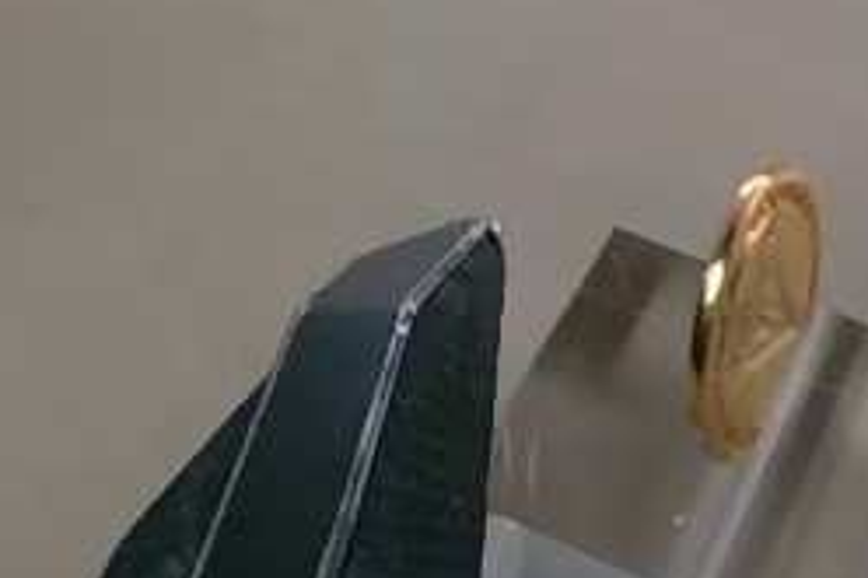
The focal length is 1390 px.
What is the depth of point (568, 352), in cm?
13.4
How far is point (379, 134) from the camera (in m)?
0.153
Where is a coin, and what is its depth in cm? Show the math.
Pixel: (757, 306)
Opposite edges: (718, 458), (791, 166)
Size in pixels = sqrt((791 - 718)^2 + (458 - 166)^2) = 301 px
True size ≈ 2.7 cm
Distance = focal length * true size / size in pixels = 1390 * 2.7 / 301 = 12.5 cm
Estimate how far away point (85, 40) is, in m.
0.161
